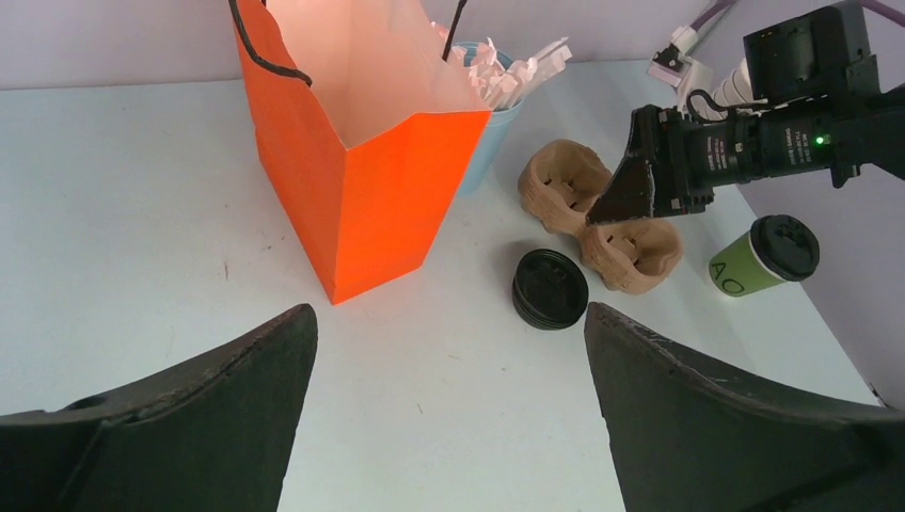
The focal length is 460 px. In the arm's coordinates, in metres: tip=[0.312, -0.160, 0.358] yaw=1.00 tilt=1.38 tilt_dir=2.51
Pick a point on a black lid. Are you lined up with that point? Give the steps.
Black lid: pixel (548, 283)
Spot straight below the gripper: (360, 439)
Gap right in the picture ~ 0.204 m
Gap up in the picture ~ 0.178 m
Picture right, in the arm's axes = (cos(yaw), sin(yaw)) = (cos(1.00), sin(1.00)) = (0.540, 0.841)
Picture up, in the arm's axes = (-sin(yaw), cos(yaw)) = (-0.841, 0.540)
Move = gap right * picture right + gap up * picture up = 0.204 * (0.540, 0.841) + 0.178 * (-0.841, 0.540) = (-0.040, 0.268) m
Goal = tip + move = (0.312, -0.160) + (-0.040, 0.268) = (0.272, 0.108) m
Distance to move = sqrt((-0.040)**2 + 0.268**2) = 0.271 m
Lined up (within 0.02 m)? 0.271 >= 0.02, so no
